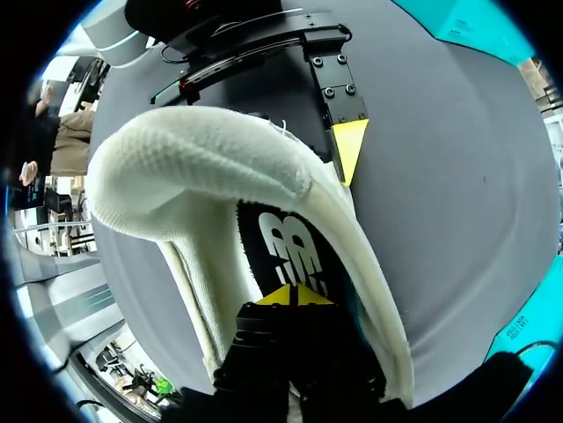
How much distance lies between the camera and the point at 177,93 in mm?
78

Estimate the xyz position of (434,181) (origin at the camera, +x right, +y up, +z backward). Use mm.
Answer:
(107, 28, -112)

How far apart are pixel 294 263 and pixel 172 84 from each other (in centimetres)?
14.0

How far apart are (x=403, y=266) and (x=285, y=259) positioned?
92mm

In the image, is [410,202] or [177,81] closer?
[177,81]

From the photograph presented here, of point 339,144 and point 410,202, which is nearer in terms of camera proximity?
point 339,144

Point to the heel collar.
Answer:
(193, 159)

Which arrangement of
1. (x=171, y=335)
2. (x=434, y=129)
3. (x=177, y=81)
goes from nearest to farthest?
1. (x=177, y=81)
2. (x=434, y=129)
3. (x=171, y=335)

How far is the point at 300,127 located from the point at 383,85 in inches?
3.22

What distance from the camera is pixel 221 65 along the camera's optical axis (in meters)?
0.08

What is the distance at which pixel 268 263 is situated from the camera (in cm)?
10.8

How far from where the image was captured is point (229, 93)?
132 millimetres

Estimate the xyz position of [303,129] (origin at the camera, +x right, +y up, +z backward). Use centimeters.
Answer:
(0.6, 6.5, -12.6)

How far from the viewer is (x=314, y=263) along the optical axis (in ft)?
0.33

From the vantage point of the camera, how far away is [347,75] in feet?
0.25

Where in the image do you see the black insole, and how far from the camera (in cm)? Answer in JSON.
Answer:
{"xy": [290, 252], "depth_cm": 10.3}

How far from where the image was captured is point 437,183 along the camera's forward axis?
11.2 cm

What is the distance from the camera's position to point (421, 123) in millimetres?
108

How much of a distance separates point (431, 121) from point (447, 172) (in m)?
0.04
